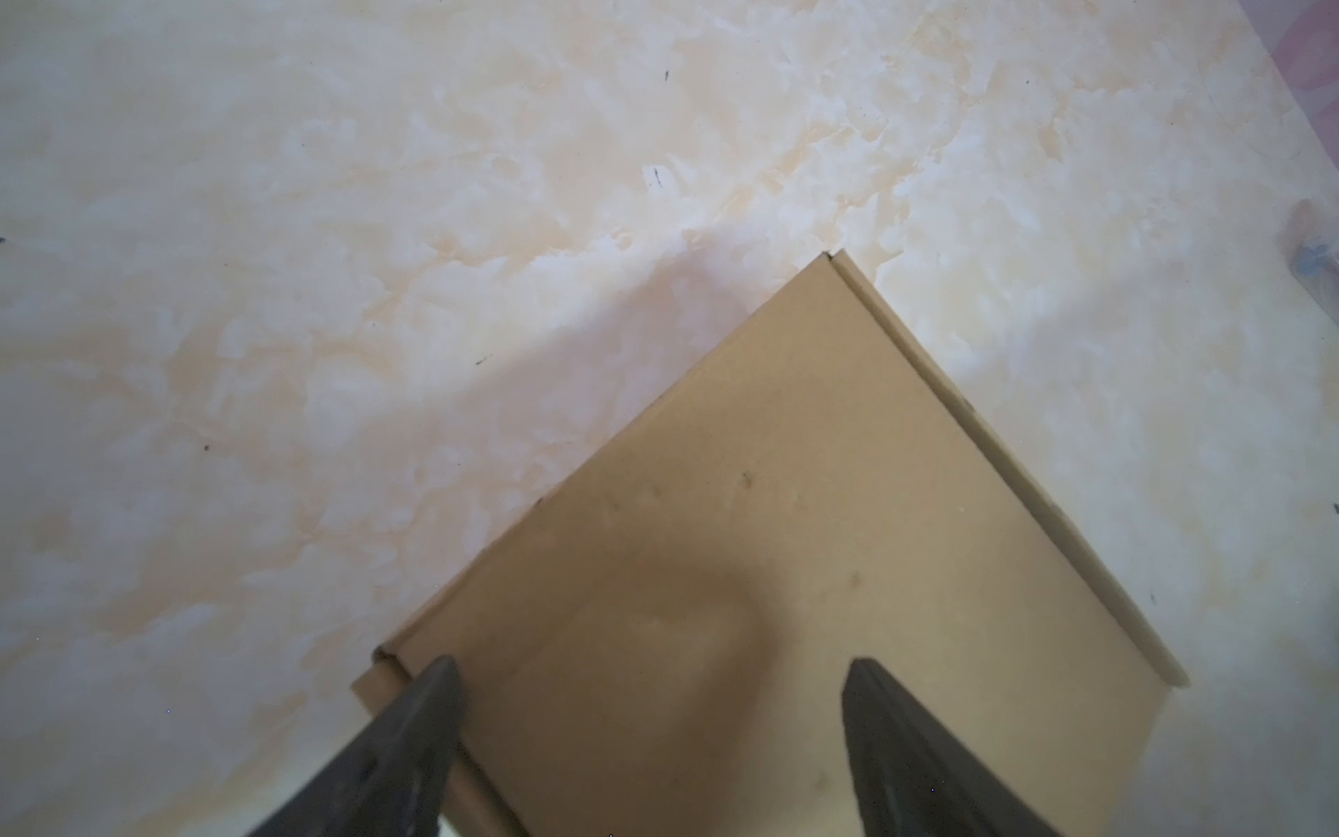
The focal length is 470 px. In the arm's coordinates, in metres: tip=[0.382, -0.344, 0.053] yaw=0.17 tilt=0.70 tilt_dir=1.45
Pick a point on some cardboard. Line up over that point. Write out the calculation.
Cardboard: at (806, 518)
Going straight down, the gripper lands at: (637, 672)
Error right in the picture ≈ 0.043 m
Error up in the picture ≈ 0.030 m
Picture right, in the arm's axes = (cos(yaw), sin(yaw)) = (cos(0.17), sin(0.17)) = (0.986, 0.169)
Picture up, in the arm's axes = (-sin(yaw), cos(yaw)) = (-0.169, 0.986)
Move = error right × picture right + error up × picture up = 0.043 × (0.986, 0.169) + 0.030 × (-0.169, 0.986) = (0.037, 0.037) m
Goal = tip + move = (0.382, -0.344) + (0.037, 0.037) = (0.419, -0.307) m
Length of the move = √(0.037² + 0.037²) = 0.052 m
Lined up before moving (within 0.02 m)? 0.052 ≥ 0.02, so no
